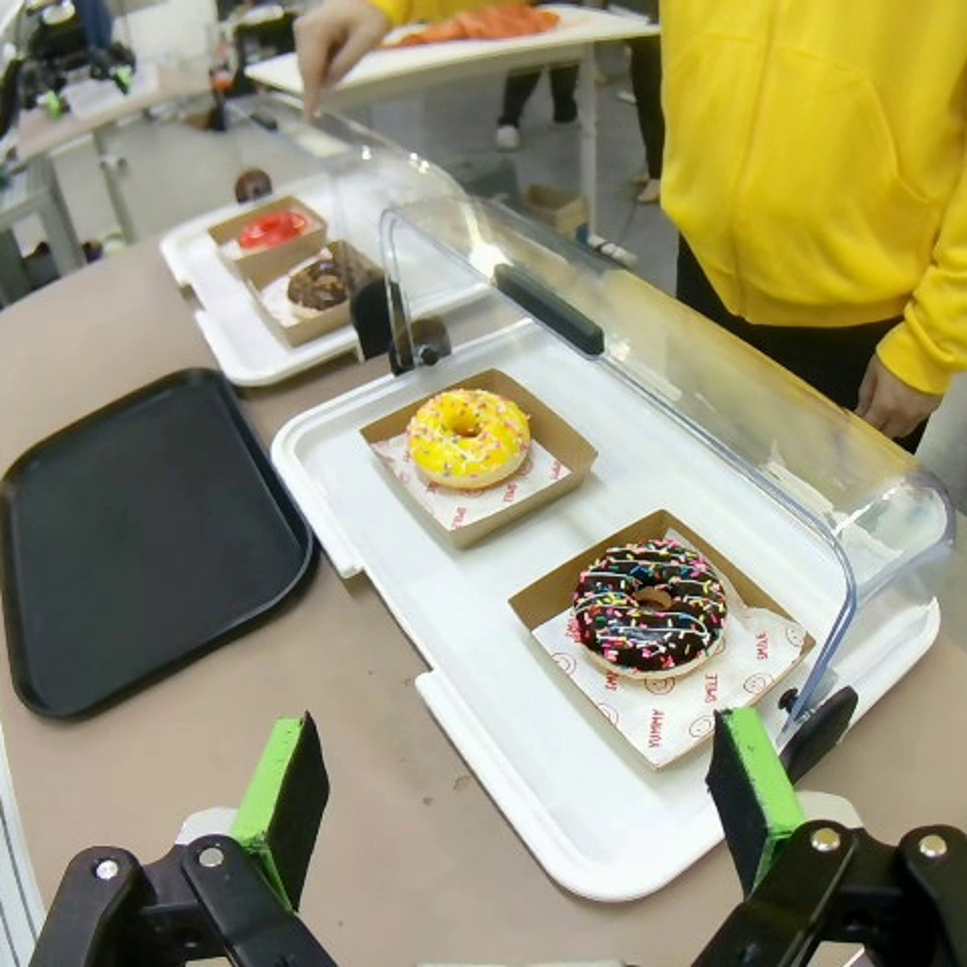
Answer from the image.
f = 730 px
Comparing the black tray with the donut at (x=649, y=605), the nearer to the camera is the donut.
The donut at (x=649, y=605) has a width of 3.7 inches.
